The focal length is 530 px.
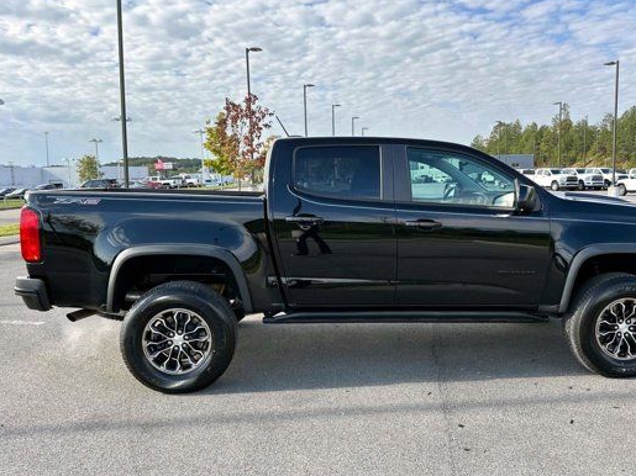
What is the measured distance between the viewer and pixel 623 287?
13.3 ft

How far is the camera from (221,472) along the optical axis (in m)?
2.97

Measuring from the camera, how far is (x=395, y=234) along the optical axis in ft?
13.5

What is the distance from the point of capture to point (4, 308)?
6.74m

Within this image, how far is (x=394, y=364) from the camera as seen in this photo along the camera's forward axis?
4569 millimetres

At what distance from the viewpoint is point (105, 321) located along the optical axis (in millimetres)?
6276

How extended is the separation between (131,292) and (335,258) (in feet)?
5.68

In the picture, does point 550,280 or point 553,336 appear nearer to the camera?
point 550,280

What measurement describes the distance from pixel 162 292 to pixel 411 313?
1.94 meters

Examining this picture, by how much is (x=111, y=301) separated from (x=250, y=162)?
25.3 meters

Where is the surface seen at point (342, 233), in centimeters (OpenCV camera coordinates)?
(19, -3, 411)

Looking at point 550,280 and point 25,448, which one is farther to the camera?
point 550,280

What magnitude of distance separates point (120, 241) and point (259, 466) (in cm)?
202

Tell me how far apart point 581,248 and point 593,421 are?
131 cm

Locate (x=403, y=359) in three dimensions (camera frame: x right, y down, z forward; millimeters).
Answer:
(749, 1066, 4687)

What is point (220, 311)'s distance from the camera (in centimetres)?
402

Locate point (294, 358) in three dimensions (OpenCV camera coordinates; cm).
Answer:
(-21, 108, 481)

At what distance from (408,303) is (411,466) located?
1.50 m

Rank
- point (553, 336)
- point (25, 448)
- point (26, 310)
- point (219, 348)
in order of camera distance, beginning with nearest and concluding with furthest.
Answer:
point (25, 448), point (219, 348), point (553, 336), point (26, 310)

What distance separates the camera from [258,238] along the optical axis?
4112 mm

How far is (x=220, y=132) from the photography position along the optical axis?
29.9 metres

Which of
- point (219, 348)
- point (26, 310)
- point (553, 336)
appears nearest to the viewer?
point (219, 348)

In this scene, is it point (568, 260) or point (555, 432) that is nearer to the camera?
point (555, 432)
